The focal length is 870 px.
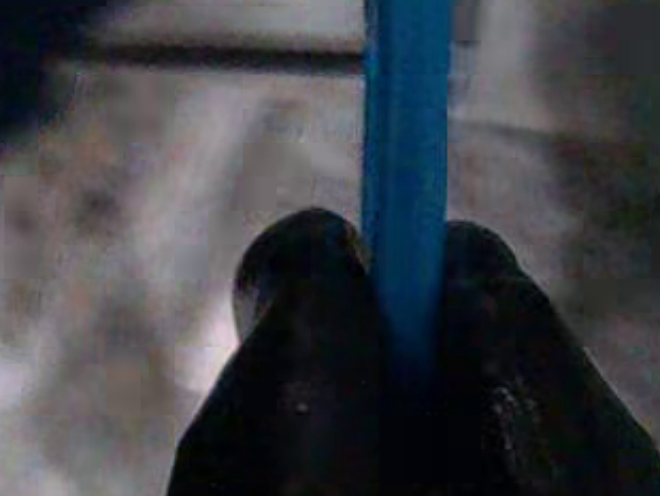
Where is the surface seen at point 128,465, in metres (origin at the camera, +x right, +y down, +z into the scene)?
(-0.169, 0.182, 0.722)

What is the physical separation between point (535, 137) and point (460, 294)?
0.819m

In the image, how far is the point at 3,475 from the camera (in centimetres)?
71.1

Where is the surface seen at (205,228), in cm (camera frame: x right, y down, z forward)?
(-11.6, -1.8, 79.9)

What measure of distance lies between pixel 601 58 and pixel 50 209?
57.3cm

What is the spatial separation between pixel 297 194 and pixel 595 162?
0.300 meters

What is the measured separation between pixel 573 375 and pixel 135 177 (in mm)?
775

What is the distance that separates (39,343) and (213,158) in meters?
0.234

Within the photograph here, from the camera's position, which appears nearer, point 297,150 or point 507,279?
point 507,279

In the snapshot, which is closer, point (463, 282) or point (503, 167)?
point (463, 282)

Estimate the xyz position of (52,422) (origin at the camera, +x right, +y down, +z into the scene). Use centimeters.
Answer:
(-23.7, 14.9, 72.9)

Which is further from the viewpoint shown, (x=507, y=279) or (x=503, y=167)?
(x=503, y=167)

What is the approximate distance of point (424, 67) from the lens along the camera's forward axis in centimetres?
7.1

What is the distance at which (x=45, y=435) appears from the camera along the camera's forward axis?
2.378ft

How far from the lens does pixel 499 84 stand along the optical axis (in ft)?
2.868

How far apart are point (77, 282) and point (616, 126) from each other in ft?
1.799

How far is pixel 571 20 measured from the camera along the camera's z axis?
899 mm

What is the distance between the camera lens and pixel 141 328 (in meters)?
0.762

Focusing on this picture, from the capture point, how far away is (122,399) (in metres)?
0.741

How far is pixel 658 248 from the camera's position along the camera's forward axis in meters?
0.792

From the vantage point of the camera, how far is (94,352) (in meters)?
0.752
